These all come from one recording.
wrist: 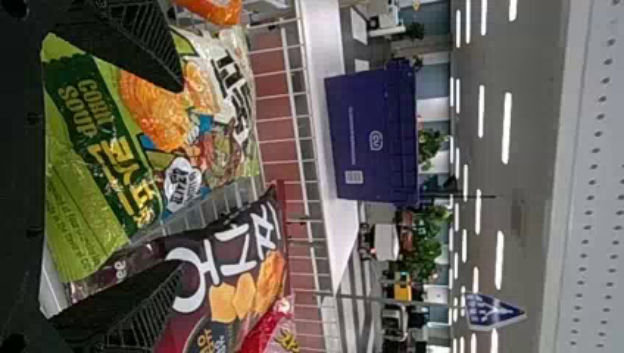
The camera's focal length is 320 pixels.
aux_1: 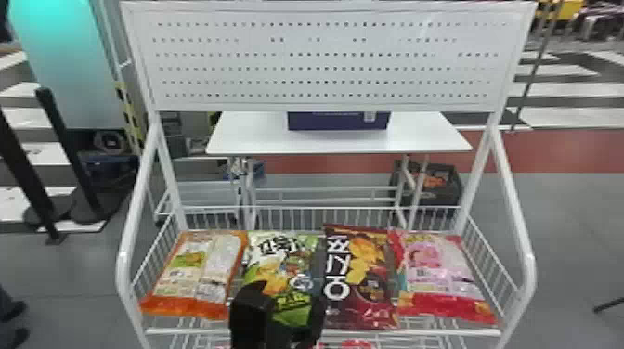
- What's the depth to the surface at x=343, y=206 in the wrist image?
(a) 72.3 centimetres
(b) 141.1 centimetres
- b
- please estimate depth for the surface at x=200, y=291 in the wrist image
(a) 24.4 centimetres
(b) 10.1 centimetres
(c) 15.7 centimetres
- a
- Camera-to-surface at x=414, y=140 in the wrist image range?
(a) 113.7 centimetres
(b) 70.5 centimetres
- a
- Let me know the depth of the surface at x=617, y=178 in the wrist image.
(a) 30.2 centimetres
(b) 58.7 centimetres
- a
